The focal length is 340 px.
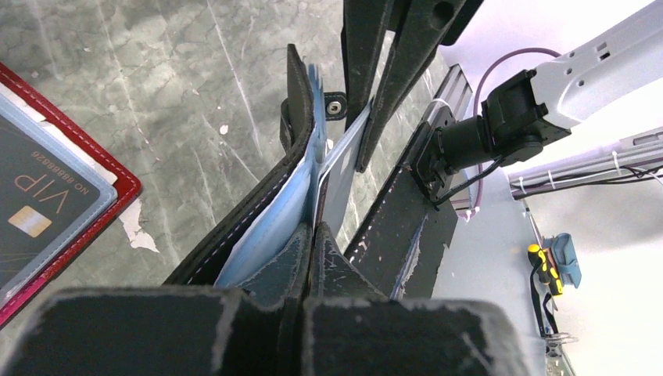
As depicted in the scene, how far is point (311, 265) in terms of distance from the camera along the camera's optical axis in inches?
3.78

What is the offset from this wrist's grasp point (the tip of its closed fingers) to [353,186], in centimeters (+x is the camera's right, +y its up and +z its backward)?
(2.8, 2.0, -16.4)

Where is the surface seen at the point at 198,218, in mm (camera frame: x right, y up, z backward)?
(-77, -17, -195)

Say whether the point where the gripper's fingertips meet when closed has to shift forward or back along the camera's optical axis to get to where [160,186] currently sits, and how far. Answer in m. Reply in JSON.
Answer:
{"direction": "forward", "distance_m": 0.034}

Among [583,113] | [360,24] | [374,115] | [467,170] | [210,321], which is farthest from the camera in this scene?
[467,170]

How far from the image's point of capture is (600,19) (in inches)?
21.07

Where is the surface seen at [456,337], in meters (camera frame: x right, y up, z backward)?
(0.012, -0.014, -0.031)

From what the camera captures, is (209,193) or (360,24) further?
(209,193)

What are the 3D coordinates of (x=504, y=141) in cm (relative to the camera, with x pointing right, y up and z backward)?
(20.2, 5.6, -38.9)

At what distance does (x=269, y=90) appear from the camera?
0.264 m

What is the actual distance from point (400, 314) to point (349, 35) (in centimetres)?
12.3

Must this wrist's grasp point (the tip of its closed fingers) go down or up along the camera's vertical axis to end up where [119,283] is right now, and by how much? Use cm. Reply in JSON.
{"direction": "down", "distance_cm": 2.7}

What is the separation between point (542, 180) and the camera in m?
0.697

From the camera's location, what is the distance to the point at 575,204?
89.6 cm

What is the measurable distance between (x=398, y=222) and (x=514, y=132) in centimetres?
16.7

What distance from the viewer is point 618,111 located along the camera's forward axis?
59.5 cm

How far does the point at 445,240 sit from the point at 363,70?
325 mm

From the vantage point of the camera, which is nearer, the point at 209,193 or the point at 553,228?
the point at 209,193

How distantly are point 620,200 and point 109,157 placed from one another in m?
1.076

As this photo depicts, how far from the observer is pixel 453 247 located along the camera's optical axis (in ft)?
1.419

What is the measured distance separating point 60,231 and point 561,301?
1060 millimetres

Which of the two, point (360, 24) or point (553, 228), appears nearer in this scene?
point (360, 24)

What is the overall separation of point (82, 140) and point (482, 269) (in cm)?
49.5

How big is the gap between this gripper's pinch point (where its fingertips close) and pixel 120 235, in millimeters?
98

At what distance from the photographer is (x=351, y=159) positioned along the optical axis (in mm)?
159

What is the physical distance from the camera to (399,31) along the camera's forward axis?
13.2cm

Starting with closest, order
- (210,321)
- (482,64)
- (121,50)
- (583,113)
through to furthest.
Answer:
1. (210,321)
2. (121,50)
3. (583,113)
4. (482,64)
